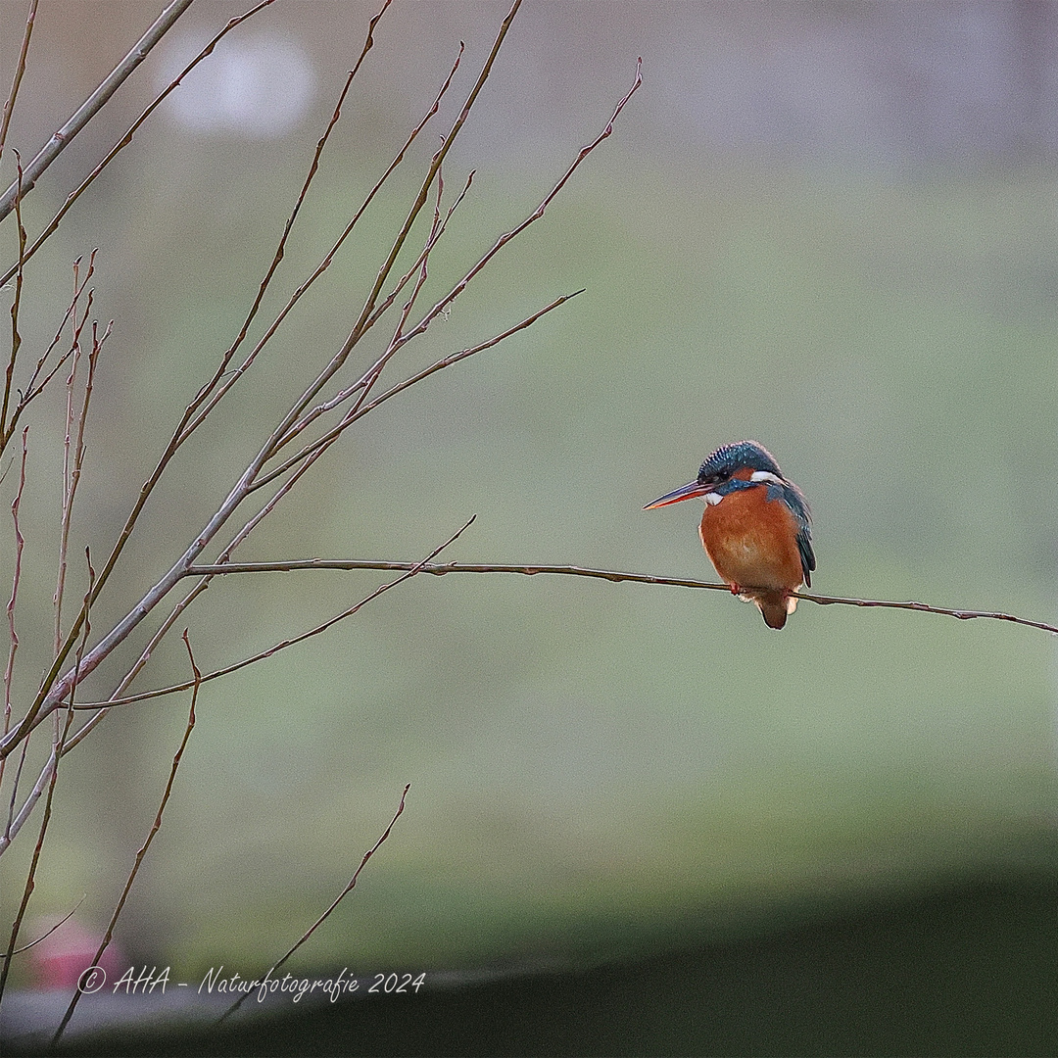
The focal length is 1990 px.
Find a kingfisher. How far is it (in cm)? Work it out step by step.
Position in the image: (752, 527)
Edges: (718, 450), (786, 622)
Span in pixels = sqrt((786 - 718)^2 + (622 - 450)^2) = 185 px
Real span ≈ 12.2 cm
Depth = focal length * real span / span in pixels = 1990 * 12.2 / 185 = 131.2 cm
